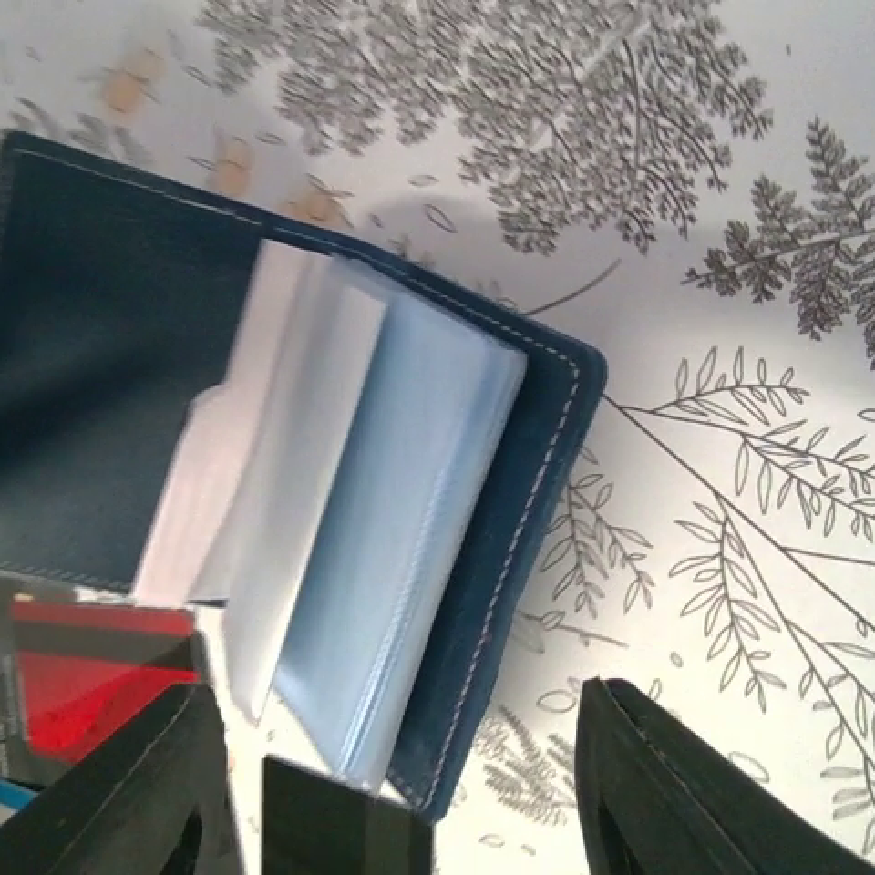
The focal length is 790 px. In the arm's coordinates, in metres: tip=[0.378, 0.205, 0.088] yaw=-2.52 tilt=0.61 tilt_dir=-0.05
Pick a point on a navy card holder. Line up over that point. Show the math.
Navy card holder: pixel (81, 354)
Going straight down, the gripper lands at: (597, 578)
Offset right in the image: about -0.103 m
Offset up in the image: about 0.049 m
Image right, in the arm's axes = (cos(yaw), sin(yaw)) = (cos(-2.52), sin(-2.52)) = (-0.813, -0.582)
Image up, in the arm's axes = (-sin(yaw), cos(yaw)) = (0.582, -0.813)
Move = offset right * image right + offset up * image up = -0.103 * (-0.813, -0.582) + 0.049 * (0.582, -0.813) = (0.112, 0.020) m
Target = tip + move = (0.378, 0.205) + (0.112, 0.020) = (0.490, 0.225) m
Distance to move = sqrt(0.112^2 + 0.020^2) = 0.114 m
Lined up already (within 0.02 m)? 0.114 >= 0.02, so no
